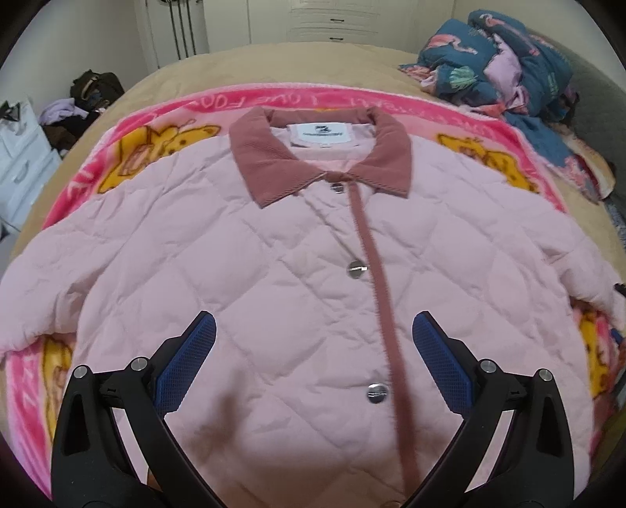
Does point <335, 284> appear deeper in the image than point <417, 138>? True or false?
False.
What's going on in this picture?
A two-fingered black gripper is held over a light pink quilted jacket laid out flat on a blanket-covered bed, with a bundle of blue patterned fabric behind it.
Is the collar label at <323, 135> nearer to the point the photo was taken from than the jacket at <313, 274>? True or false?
False.
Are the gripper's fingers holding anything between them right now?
No, they're open and empty.
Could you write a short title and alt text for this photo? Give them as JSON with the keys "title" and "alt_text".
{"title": "Pink Quilted Jacket on a Bed", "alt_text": "A pale pink quilted jacket with a darker pink collar lies spread out on a pink and yellow blanket on a bed, with two black gripper fingers in the foreground."}
